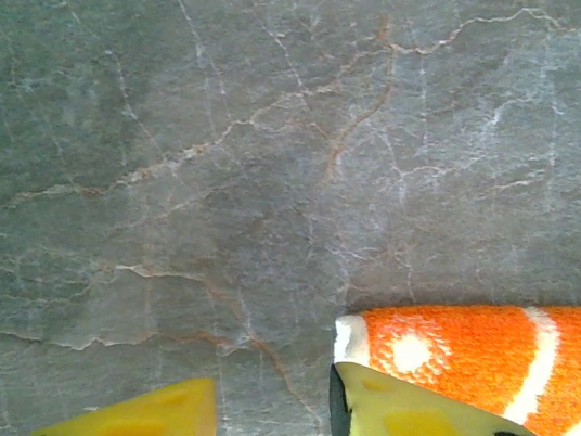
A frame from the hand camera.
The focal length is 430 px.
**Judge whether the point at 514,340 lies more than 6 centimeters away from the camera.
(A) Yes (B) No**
(A)

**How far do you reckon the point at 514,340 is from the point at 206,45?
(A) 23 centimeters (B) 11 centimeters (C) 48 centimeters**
(B)

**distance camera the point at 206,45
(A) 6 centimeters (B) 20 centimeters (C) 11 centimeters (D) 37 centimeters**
(C)

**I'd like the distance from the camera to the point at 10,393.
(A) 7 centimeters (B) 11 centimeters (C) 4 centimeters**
(B)

